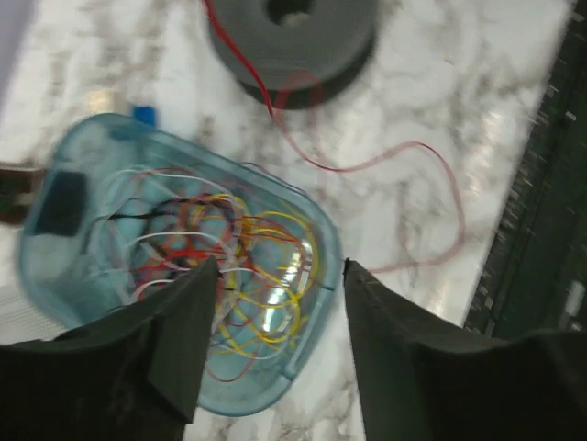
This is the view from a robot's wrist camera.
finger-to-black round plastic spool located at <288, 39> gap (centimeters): 33.3
